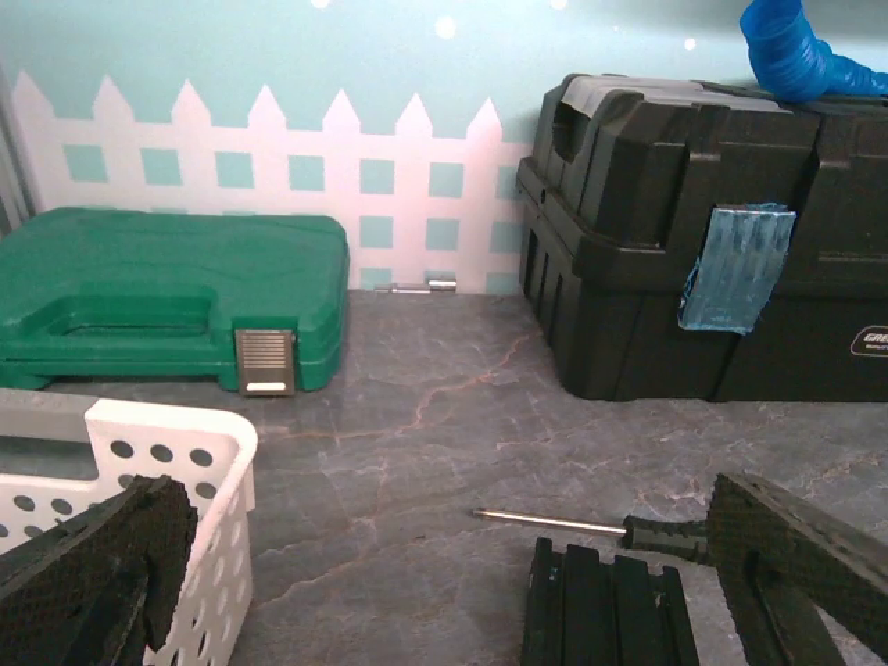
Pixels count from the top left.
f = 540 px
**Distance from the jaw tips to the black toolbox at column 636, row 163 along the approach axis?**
23 cm

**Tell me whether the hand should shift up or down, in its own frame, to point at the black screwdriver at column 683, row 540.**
Down

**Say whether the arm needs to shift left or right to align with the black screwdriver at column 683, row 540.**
Right

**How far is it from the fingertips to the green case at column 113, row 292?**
33 cm

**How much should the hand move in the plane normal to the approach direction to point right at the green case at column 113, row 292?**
22 cm left, then 5 cm down

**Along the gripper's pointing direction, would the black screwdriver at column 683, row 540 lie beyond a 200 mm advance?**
No

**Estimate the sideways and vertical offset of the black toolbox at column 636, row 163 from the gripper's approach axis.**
10 cm right, then 3 cm up

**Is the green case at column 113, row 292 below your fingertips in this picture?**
No

